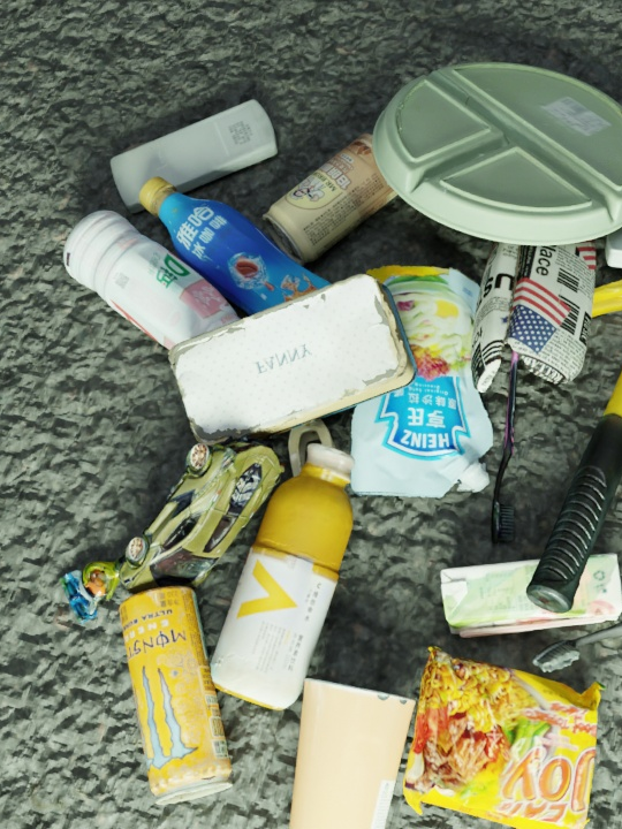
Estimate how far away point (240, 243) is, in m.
0.85
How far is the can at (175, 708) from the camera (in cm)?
76.3
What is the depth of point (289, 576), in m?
0.73
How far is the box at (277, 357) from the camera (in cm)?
78.4
